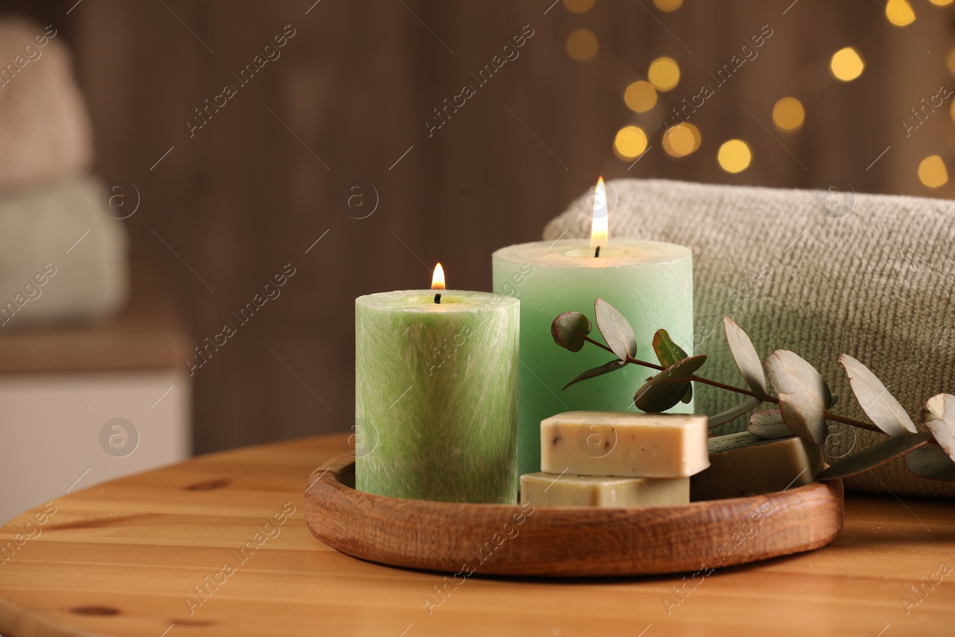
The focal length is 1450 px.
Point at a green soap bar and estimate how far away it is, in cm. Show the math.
Pixel: (755, 466)
Opposite edges: (690, 479), (821, 455)
Span in the image = √((821 - 690)² + (479 - 455)²) = 133 px
Real span ≈ 5.8 cm
Distance from the camera = focal length · real span / span in the image = 1450 · 5.8 / 133 = 63.2 cm
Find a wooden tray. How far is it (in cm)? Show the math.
Pixel: (564, 530)
Opposite edges: (308, 526), (835, 534)
Span in the image = √((835 - 308)² + (534 - 526)²) = 527 px
Real span ≈ 21.2 cm
Distance from the camera = focal length · real span / span in the image = 1450 · 21.2 / 527 = 58.3 cm
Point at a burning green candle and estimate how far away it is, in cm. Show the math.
Pixel: (578, 288)
Opposite edges: (520, 471), (641, 242)
Span in the image = √((641 - 520)² + (471 - 242)²) = 259 px
Real span ≈ 11.9 cm
Distance from the camera = focal length · real span / span in the image = 1450 · 11.9 / 259 = 66.6 cm
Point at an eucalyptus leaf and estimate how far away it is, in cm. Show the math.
Pixel: (875, 455)
Opposite edges: (819, 479), (929, 434)
Span in the image = √((929 - 819)² + (479 - 434)²) = 119 px
Real span ≈ 5.1 cm
Distance from the camera = focal length · real span / span in the image = 1450 · 5.1 / 119 = 62.1 cm
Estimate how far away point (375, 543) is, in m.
0.599
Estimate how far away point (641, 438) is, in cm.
59.4
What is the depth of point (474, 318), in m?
0.610
